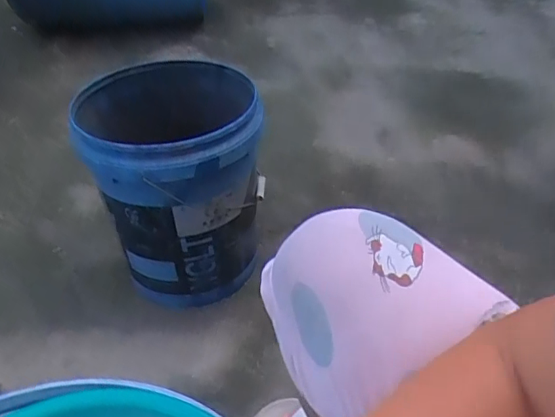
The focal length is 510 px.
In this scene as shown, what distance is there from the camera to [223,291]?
95.5 centimetres

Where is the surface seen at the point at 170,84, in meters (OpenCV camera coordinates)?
(-0.200, -0.233, 0.950)

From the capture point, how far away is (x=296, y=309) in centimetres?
39.1

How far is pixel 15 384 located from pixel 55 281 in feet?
0.744

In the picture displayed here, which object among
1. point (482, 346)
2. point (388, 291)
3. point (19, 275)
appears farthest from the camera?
point (19, 275)

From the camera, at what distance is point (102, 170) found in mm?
753

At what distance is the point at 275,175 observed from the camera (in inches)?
49.75

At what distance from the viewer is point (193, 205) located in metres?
0.793

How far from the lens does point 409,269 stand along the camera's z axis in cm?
36.9

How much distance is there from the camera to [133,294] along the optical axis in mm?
999

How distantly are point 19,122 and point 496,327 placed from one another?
1478mm

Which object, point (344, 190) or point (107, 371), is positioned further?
point (344, 190)

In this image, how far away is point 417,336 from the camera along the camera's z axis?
1.170 ft

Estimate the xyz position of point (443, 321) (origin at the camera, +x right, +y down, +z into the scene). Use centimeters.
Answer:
(11.8, 8.0, 36.0)

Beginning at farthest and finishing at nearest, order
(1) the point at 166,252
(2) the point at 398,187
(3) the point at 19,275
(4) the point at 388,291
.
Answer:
(2) the point at 398,187 → (3) the point at 19,275 → (1) the point at 166,252 → (4) the point at 388,291

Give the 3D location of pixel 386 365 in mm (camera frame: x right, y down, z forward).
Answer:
(77, 111, 356)

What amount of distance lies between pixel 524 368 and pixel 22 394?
0.586 meters

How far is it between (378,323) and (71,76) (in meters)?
1.631

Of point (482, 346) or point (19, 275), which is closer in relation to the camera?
point (482, 346)

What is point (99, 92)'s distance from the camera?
35.11 inches

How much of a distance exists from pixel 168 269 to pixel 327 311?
59.7cm

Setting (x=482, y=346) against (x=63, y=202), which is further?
(x=63, y=202)

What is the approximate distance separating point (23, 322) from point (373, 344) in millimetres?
818
